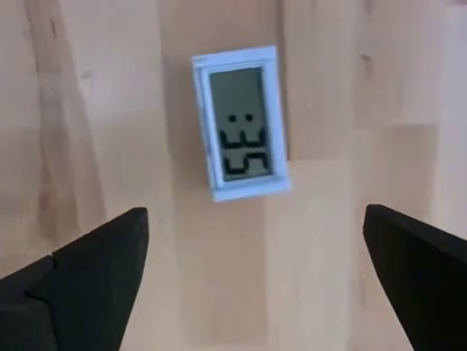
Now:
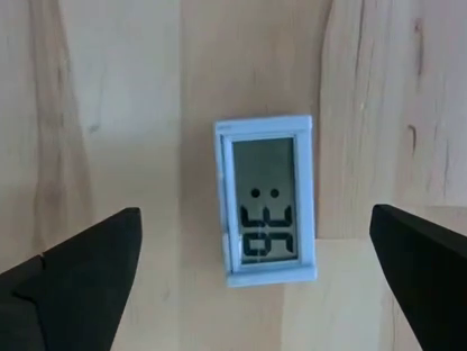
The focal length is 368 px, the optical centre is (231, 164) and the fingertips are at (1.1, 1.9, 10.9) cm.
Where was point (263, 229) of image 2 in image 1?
[241, 150]
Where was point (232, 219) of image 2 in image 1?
[214, 143]
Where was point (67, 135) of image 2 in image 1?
[65, 82]
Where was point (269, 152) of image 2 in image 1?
[241, 81]
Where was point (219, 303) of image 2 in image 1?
[208, 216]
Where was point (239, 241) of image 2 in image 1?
[221, 161]
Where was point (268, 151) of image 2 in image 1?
[240, 80]
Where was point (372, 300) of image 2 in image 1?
[341, 209]
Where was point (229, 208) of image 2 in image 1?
[210, 133]
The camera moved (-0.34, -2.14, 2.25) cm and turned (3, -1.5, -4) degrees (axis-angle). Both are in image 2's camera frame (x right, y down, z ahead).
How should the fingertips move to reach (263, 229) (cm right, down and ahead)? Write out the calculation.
Same point in image 1: (241, 150)
Lens distortion: small
Without the rotation = (241, 150) rotated by (-3, 1.5, 4) degrees = (251, 170)
Parallax in y = 170 - 229 = -59 px
Pixels from centre = 170 - 164 = 6 px
Depth = (focal length * move down - pixels from centre * move ahead) / parallax = (368 * (-2.14) - 6 * 2.25) / (-59) = (-787.52 - 13.5) / (-59) = -801.02 / (-59) = 13.6 cm
Right of the camera = (x - centre x) * depth / focal length = (263 - 231) * 13.6 / 368 = 1.2 cm
Down from the camera = (y - centre y) * depth / focal length = (229 - 164) * 13.6 / 368 = 2.4 cm
Offset = (right, down, depth) - fingertips = (1.2, 2.4, 13.6) - (1.1, 1.9, 10.9) = (0.1, 0.5, 2.7) cm
Is that point where the fingertips would close? no
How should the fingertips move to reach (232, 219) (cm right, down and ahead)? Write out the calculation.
Same point in image 1: (214, 143)
Lens distortion: small
Without the rotation = (214, 143) rotated by (-3, 1.5, 4) degrees = (224, 161)
Parallax in y = 161 - 219 = -58 px
Pixels from centre = 161 - 164 = -3 px
Depth = (focal length * move down - pixels from centre * move ahead) / parallax = (368 * (-2.14) - (-3) * 2.25) / (-58) = (-787.52 - (-6.75)) / (-58) = -780.77 / (-58) = 13.5 cm
Right of the camera = (x - centre x) * depth / focal length = (232 - 231) * 13.5 / 368 = 0.0 cm
Down from the camera = (y - centre y) * depth / focal length = (219 - 164) * 13.5 / 368 = 2.0 cm
Offset = (right, down, depth) - fingertips = (0.0, 2.0, 13.5) - (1.1, 1.9, 10.9) = (-1.1, 0.1, 2.6) cm
Is that point where the fingertips would close? no
